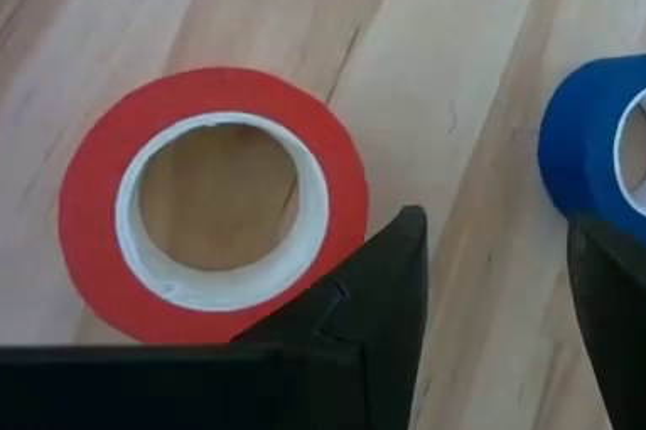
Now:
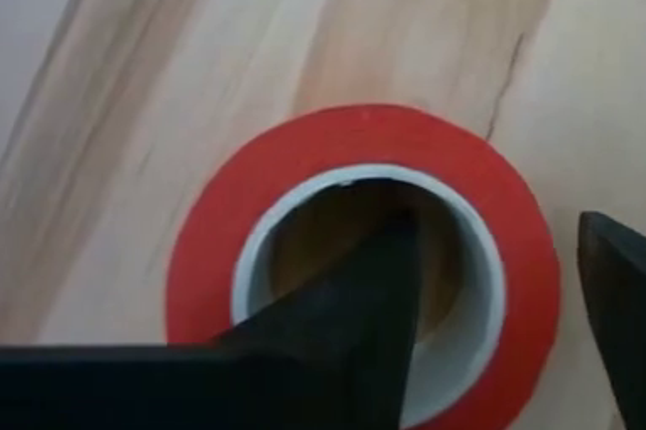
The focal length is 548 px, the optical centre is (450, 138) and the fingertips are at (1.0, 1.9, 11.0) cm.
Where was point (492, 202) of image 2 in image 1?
[325, 150]
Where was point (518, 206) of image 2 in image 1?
[345, 155]
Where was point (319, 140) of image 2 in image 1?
[189, 94]
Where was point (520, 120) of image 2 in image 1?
[353, 92]
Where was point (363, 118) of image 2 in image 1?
[226, 78]
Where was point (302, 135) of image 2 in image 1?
[174, 89]
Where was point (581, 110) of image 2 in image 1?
[400, 88]
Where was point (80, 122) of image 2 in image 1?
out of view
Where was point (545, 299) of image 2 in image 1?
[357, 218]
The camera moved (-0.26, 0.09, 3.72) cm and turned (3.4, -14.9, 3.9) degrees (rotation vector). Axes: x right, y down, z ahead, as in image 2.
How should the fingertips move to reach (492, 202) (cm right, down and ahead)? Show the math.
Match in image 1: (325, 150)
Lens distortion: small
Without the rotation = (325, 150) rotated by (-3.4, 14.9, -3.9) degrees = (472, 186)
Disparity in x = 472 - 492 = -20 px
Pixels from centre = 472 - 450 = 22 px
Depth = (focal length * move right - pixels from centre * move ahead) / disparity = (548 * (-0.26) - 22 * 3.72) / (-20) = (-142.48 - 81.84) / (-20) = -224.32 / (-20) = 11.2 cm
Right of the camera = (x - centre x) * depth / focal length = (492 - 450) * 11.2 / 548 = 0.9 cm
Down from the camera = (y - centre y) * depth / focal length = (202 - 138) * 11.2 / 548 = 1.3 cm
Offset = (right, down, depth) - fingertips = (0.9, 1.3, 11.2) - (1.0, 1.9, 11.0) = (-0.1, -0.6, 0.2) cm
Is that point where the fingertips would close? yes
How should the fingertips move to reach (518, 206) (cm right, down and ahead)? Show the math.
Match in image 1: (345, 155)
Lens distortion: small
Without the rotation = (345, 155) rotated by (-3.4, 14.9, -3.9) degrees = (491, 189)
Disparity in x = 491 - 518 = -27 px
Pixels from centre = 491 - 450 = 41 px
Depth = (focal length * move right - pixels from centre * move ahead) / disparity = (548 * (-0.26) - 41 * 3.72) / (-27) = (-142.48 - 152.52) / (-27) = -295 / (-27) = 10.9 cm
Right of the camera = (x - centre x) * depth / focal length = (518 - 450) * 10.9 / 548 = 1.4 cm
Down from the camera = (y - centre y) * depth / focal length = (206 - 138) * 10.9 / 548 = 1.4 cm
Offset = (right, down, depth) - fingertips = (1.4, 1.4, 10.9) - (1.0, 1.9, 11.0) = (0.4, -0.5, -0.1) cm
Is that point where the fingertips would close? yes
